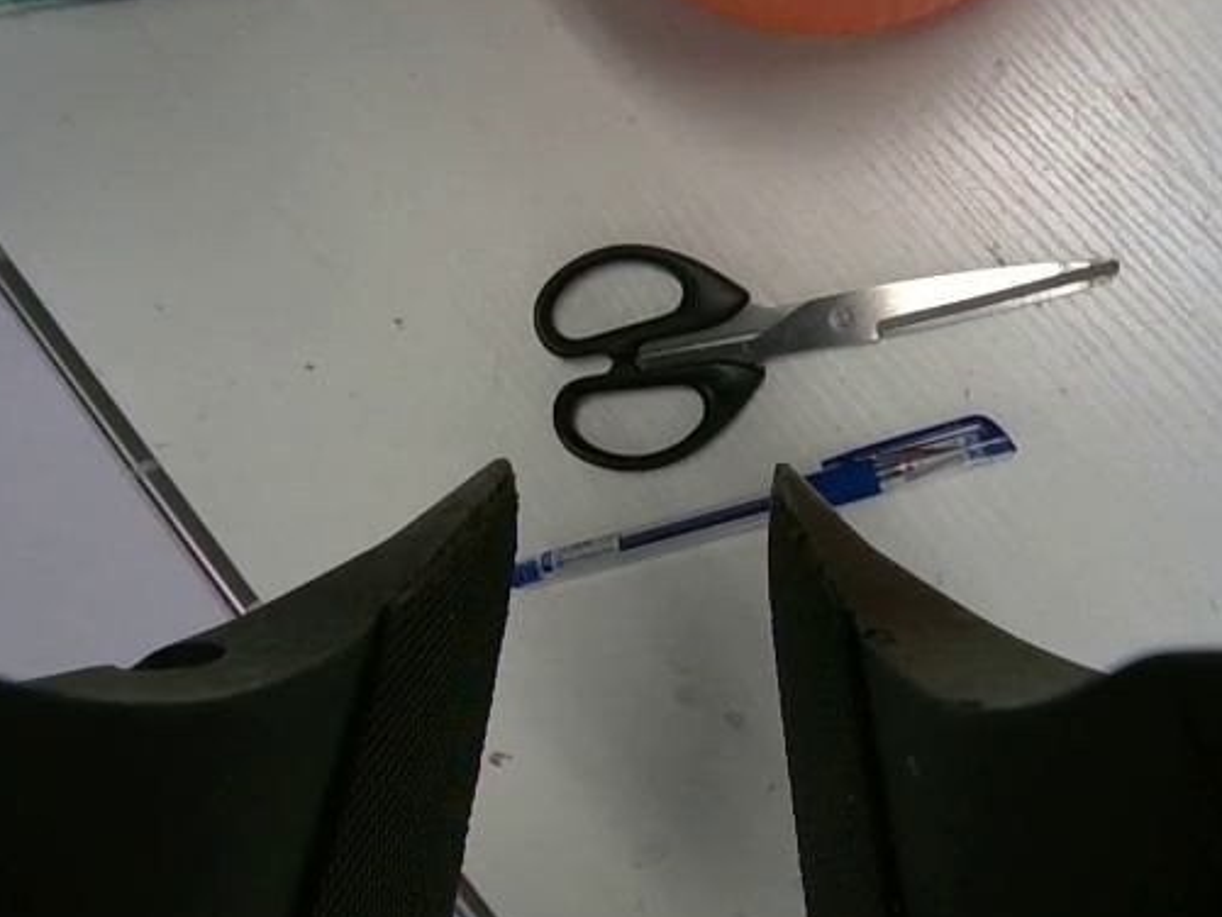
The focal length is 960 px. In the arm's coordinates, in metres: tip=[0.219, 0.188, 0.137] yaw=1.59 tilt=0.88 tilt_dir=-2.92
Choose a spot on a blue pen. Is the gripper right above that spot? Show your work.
Blue pen: at (862, 474)
Spot straight below the gripper: (764, 425)
Offset right in the picture: about 0.028 m
Offset up in the picture: about -0.013 m
Picture right, in the arm's axes = (cos(yaw), sin(yaw)) = (cos(1.59), sin(1.59)) = (-0.019, 1.000)
Picture up, in the arm's axes = (-sin(yaw), cos(yaw)) = (-1.000, -0.019)
Move = offset right * picture right + offset up * picture up = 0.028 * (-0.019, 1.000) + (-0.013) * (-1.000, -0.019) = (0.012, 0.028) m
New position = tip + move = (0.219, 0.188) + (0.012, 0.028) = (0.231, 0.216) m
Distance to move = sqrt(0.012^2 + 0.028^2) = 0.030 m
Lined up (within 0.02 m)? 0.030 >= 0.02, so no
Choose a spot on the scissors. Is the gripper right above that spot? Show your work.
Scissors: at (711, 347)
Spot straight below the gripper: (764, 425)
Offset right in the picture: about -0.015 m
Offset up in the picture: about 0.021 m
Picture right, in the arm's axes = (cos(yaw), sin(yaw)) = (cos(1.59), sin(1.59)) = (-0.019, 1.000)
Picture up, in the arm's axes = (-sin(yaw), cos(yaw)) = (-1.000, -0.019)
Move = offset right * picture right + offset up * picture up = -0.015 * (-0.019, 1.000) + 0.021 * (-1.000, -0.019) = (-0.021, -0.015) m
New position = tip + move = (0.219, 0.188) + (-0.021, -0.015) = (0.198, 0.173) m
Distance to move = sqrt((-0.021)^2 + (-0.015)^2) = 0.026 m
Lined up (within 0.02 m)? 0.026 >= 0.02, so no
